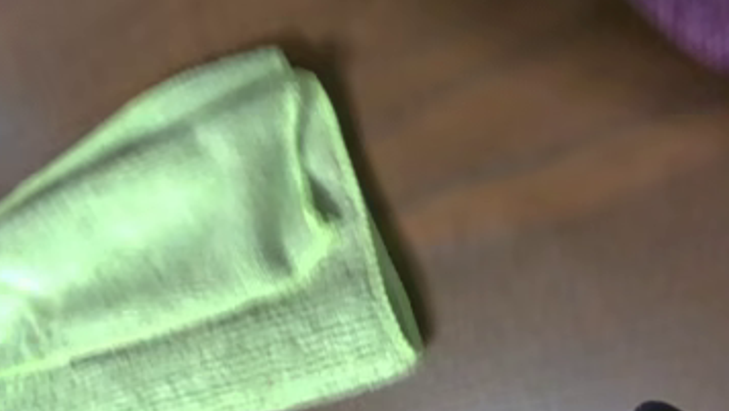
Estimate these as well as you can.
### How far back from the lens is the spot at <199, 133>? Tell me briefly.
The camera is 21.6 centimeters from the spot at <199, 133>.

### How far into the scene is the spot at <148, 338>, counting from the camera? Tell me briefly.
23.4 centimeters from the camera.

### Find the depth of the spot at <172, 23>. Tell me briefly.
24.1 centimeters or so.

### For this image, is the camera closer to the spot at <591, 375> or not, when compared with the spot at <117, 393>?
yes

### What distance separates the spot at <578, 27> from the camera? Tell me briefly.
Approximately 18.2 centimeters.

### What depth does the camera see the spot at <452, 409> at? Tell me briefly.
19.8 centimeters from the camera.

